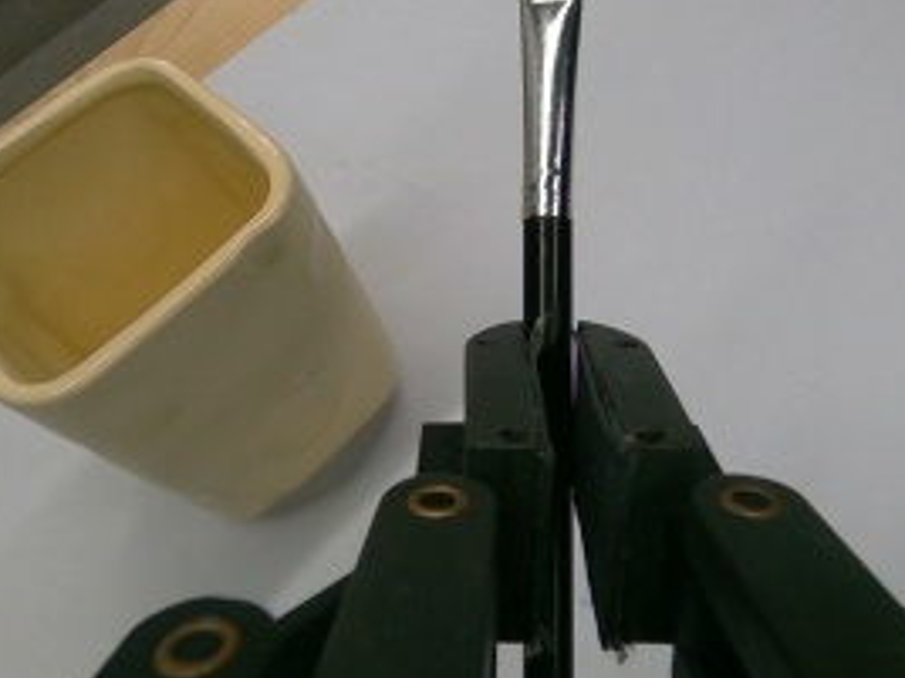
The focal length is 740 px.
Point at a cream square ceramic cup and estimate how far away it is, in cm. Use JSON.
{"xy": [130, 271], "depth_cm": 23.5}
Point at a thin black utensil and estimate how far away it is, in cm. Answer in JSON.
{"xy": [548, 193], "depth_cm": 9.7}
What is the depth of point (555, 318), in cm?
10.0
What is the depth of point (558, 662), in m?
0.092
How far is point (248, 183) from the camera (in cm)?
22.4
